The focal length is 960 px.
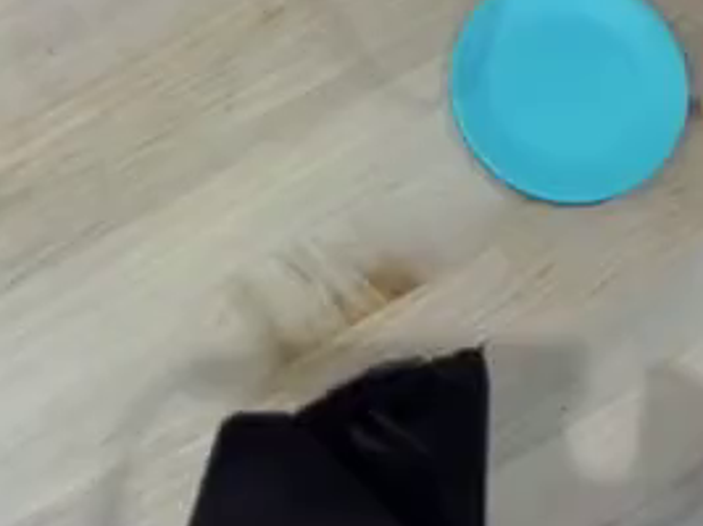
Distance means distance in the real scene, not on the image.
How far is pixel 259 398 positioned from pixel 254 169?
0.105 metres

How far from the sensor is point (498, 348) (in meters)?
0.436

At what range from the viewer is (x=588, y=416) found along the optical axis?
1.411 feet

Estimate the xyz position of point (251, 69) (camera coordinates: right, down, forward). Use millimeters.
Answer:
(-45, -90, 463)

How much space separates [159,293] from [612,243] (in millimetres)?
209

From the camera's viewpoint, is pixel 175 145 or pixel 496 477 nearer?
pixel 496 477

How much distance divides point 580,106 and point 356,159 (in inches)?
4.31

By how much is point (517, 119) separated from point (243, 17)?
0.137 m

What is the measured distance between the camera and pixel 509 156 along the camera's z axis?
44.6cm

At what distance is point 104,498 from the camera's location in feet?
1.408

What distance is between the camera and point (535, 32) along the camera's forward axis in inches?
18.01

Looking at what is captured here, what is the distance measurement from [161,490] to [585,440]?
0.190 m

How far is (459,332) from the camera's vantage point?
0.438 m

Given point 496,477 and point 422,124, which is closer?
point 496,477

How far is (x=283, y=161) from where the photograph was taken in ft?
1.490

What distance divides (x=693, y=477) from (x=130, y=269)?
10.77 inches

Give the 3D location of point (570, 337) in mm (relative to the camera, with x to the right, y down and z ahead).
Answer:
(102, 35, 437)

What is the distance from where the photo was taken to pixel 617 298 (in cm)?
43.9

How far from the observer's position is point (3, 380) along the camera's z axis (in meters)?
0.439

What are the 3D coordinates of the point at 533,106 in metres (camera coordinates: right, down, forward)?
(0.087, -0.075, 0.452)
